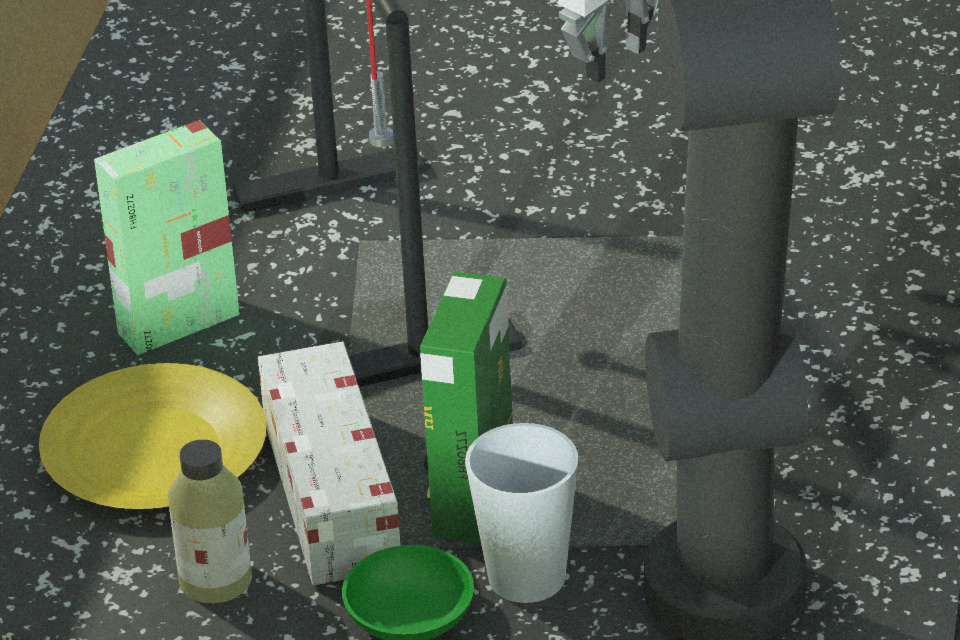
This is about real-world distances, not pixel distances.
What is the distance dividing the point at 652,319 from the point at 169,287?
1.259 ft

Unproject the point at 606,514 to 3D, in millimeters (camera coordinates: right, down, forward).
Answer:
(94, 144, 2509)

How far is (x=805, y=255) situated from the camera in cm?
275.5

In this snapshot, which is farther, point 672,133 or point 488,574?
point 672,133

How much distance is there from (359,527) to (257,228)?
453mm

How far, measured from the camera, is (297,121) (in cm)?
293.9

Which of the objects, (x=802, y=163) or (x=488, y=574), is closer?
(x=488, y=574)

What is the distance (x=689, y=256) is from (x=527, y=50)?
0.847m

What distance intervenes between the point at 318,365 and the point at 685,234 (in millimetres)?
454

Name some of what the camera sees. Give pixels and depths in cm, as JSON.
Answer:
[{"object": "box", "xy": [168, 236], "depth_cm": 264.0}]

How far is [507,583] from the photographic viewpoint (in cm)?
243.0

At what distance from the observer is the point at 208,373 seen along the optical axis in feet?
8.650

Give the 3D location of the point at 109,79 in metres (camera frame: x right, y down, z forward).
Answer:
(-0.329, -0.214, 3.003)

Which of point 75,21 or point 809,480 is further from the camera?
point 75,21

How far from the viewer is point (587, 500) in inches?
99.29

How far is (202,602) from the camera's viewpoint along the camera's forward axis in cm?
245.5

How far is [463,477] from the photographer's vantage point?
8.044 ft

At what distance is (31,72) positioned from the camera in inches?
128.95
